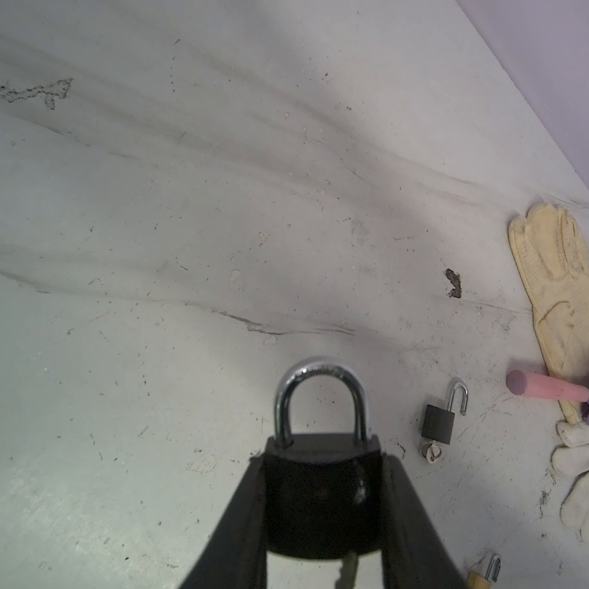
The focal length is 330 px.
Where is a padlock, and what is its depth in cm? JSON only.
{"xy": [323, 469], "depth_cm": 8.2}
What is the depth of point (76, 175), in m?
0.23
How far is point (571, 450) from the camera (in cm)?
39.2
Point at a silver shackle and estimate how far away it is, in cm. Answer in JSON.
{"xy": [283, 391], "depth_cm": 9.1}
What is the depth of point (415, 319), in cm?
32.8
